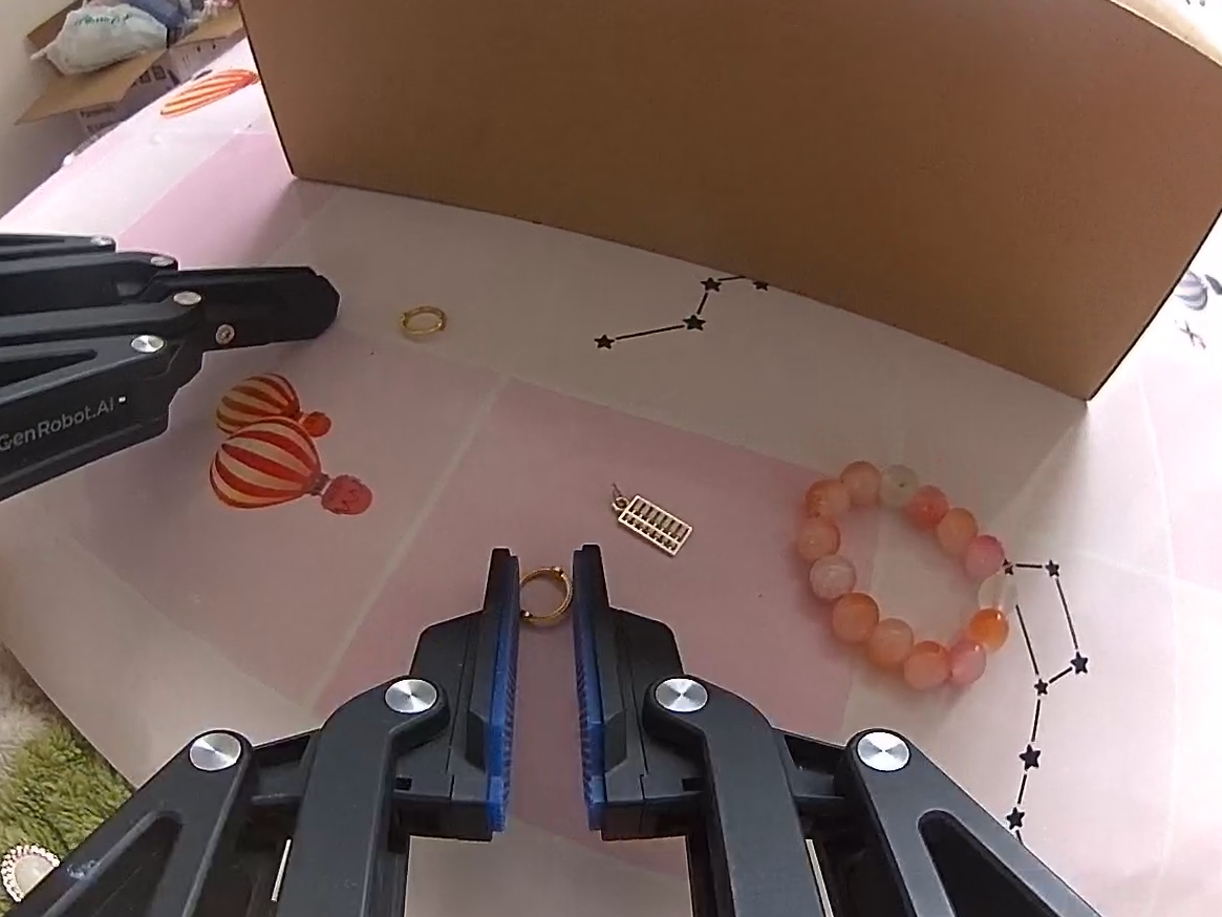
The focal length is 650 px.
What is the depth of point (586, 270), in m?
0.184
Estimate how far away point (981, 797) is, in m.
0.093
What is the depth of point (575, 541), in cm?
13.5
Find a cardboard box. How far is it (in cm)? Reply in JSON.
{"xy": [747, 91], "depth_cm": 12.9}
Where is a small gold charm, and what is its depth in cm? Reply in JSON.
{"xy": [652, 525], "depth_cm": 13.6}
